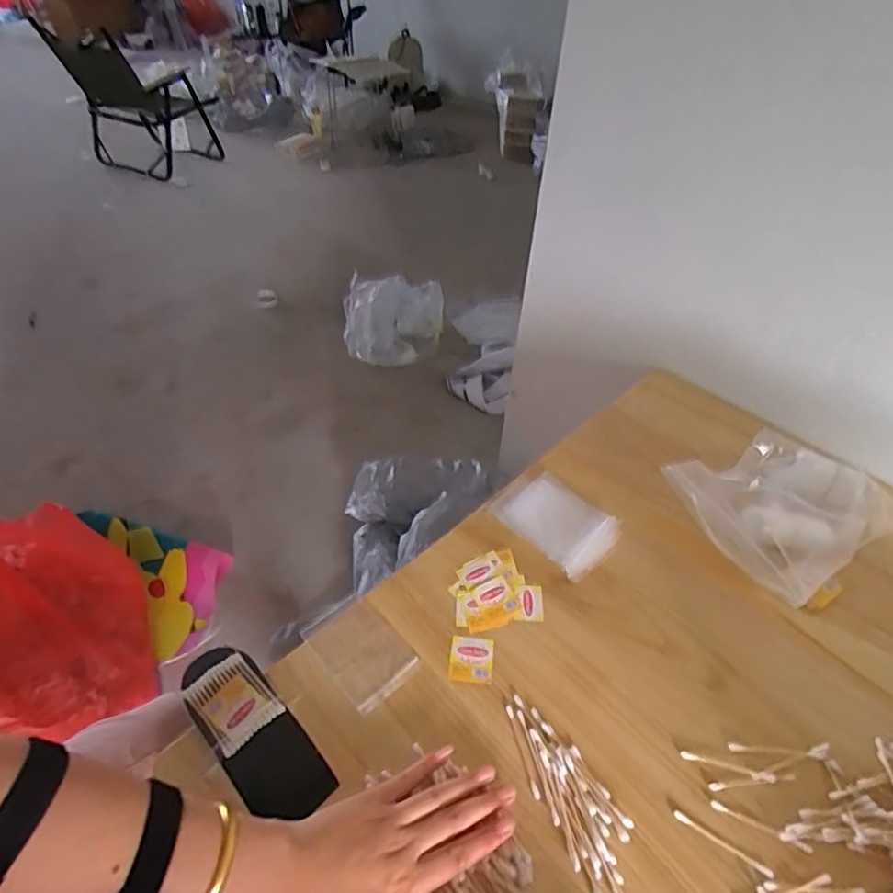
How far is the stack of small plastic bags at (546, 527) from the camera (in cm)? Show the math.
Edges: (514, 482), (604, 557)
Physical size: about 12.9 cm
Size in pixels = sqrt((604 - 514)^2 + (557 - 482)^2) = 117 px
Focal length: about 570 px
Distance = focal length * physical size / size in pixels = 570 * 12.9 / 117 = 62.8 cm
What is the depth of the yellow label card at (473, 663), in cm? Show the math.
Edges: (470, 636), (470, 683)
Physical size: about 4.3 cm
Size in pixels = 683 - 636 = 47 px
Distance = focal length * physical size / size in pixels = 570 * 4.3 / 47 = 52.1 cm
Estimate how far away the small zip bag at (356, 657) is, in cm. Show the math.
Edges: (328, 620), (392, 694)
Physical size: about 9.1 cm
Size in pixels = sqrt((392 - 328)^2 + (694 - 620)^2) = 98 px
Distance = focal length * physical size / size in pixels = 570 * 9.1 / 98 = 52.9 cm
